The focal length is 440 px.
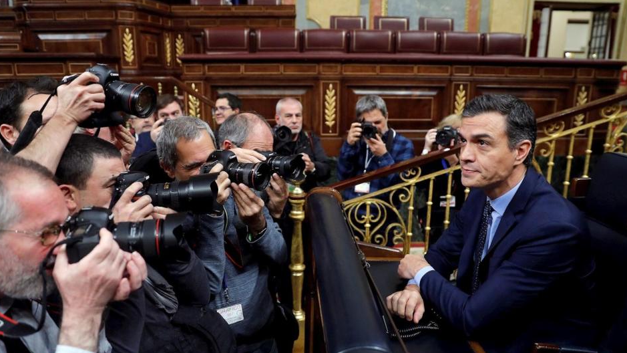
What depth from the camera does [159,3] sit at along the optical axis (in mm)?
6611

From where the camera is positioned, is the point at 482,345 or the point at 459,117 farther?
the point at 459,117

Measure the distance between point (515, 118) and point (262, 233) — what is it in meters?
0.95

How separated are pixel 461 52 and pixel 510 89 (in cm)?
115

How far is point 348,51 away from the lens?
5.73 m

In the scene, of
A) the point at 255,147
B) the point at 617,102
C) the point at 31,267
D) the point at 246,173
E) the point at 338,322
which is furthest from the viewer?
the point at 617,102

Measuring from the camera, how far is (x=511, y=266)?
1.33 metres

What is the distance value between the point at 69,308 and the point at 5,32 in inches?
312

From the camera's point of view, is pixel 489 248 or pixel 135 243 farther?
pixel 489 248

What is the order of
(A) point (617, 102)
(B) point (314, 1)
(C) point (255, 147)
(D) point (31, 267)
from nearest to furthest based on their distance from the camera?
(D) point (31, 267)
(C) point (255, 147)
(A) point (617, 102)
(B) point (314, 1)

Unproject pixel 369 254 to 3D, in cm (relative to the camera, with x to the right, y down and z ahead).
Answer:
(30, 42, 238)

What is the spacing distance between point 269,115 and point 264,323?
3.56 metres

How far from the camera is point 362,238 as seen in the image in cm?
312

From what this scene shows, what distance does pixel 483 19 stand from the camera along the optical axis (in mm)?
8920

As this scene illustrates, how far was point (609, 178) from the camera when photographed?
1681 millimetres

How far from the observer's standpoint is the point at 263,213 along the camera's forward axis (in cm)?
154

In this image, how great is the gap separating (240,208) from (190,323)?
0.40 metres

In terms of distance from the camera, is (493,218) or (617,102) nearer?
(493,218)

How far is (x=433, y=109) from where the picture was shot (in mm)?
5035

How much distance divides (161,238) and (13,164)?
0.32m

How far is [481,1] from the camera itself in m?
8.84

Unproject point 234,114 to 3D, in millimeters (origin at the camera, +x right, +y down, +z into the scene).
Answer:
(-358, -280, 1972)

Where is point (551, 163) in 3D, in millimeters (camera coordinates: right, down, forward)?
(1493, -81, 2782)
